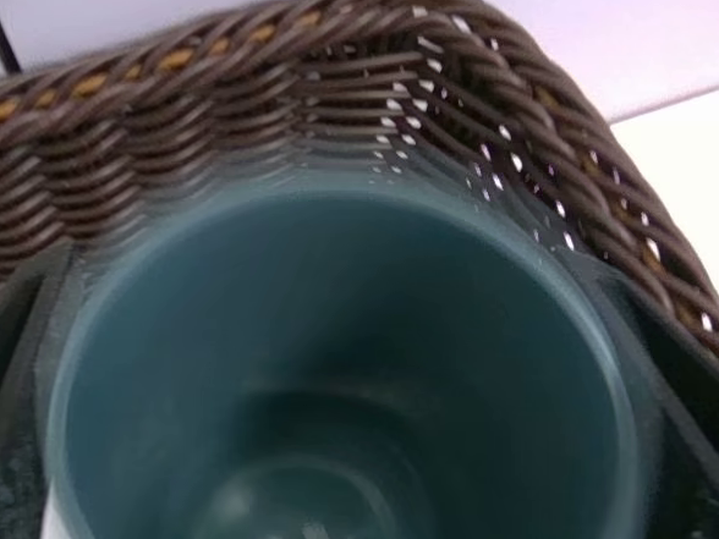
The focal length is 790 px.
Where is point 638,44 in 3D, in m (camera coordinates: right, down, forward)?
(0.094, -0.077, 0.287)

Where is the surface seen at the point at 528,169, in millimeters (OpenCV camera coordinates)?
(38, -23, 190)

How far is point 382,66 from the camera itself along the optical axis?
0.21 m

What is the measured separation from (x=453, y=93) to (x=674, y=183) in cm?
13.9

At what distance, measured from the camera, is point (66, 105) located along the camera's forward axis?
17.6 cm

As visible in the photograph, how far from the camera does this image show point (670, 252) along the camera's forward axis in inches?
6.72

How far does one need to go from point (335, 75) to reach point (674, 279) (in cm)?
9.5

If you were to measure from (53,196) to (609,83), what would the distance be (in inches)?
7.99

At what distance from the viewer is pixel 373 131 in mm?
221

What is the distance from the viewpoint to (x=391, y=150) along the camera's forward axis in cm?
22.5

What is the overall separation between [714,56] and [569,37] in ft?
0.25

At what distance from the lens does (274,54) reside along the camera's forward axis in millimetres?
190

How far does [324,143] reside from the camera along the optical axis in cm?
22.2

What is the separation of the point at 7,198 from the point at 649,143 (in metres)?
0.23

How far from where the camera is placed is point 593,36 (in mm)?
272

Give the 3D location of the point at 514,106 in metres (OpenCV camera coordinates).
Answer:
(0.034, -0.037, 0.188)

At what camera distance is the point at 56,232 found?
0.20 meters
